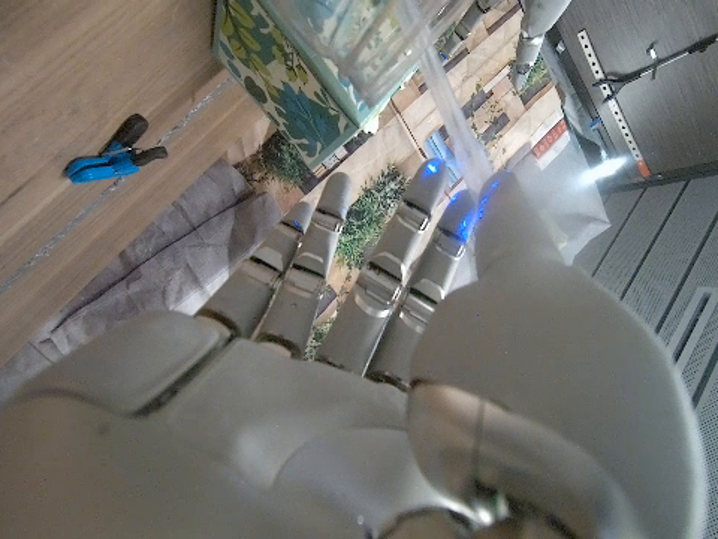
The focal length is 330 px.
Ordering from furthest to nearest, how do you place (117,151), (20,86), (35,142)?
(117,151), (35,142), (20,86)

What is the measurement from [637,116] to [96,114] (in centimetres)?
235.5

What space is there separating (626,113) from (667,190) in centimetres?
47.4

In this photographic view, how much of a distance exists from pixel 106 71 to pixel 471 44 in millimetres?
869

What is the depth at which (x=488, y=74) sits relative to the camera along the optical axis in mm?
870

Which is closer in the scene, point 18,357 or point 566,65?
point 18,357

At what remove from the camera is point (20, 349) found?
0.529 m

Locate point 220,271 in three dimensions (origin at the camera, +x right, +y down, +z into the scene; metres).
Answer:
(-0.271, 0.005, 0.653)

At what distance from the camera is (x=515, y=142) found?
0.901m

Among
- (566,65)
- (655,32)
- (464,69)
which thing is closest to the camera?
(464,69)

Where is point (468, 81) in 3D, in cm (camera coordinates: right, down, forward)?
(27.2, -42.9, 84.6)

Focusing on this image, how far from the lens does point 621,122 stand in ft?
6.109

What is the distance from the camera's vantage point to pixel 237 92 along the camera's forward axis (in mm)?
446

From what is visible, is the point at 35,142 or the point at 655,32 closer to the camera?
the point at 35,142

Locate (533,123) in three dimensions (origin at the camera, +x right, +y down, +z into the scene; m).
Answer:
(0.474, -0.366, 0.925)

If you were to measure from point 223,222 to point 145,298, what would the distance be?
18.5cm

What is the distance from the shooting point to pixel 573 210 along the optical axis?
3.311 feet

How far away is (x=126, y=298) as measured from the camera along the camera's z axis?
581mm

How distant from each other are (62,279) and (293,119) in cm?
38.8

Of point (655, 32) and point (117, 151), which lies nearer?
point (117, 151)

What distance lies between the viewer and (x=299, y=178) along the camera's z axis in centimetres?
67.3

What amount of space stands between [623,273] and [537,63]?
129.8cm

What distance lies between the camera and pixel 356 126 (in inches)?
9.83
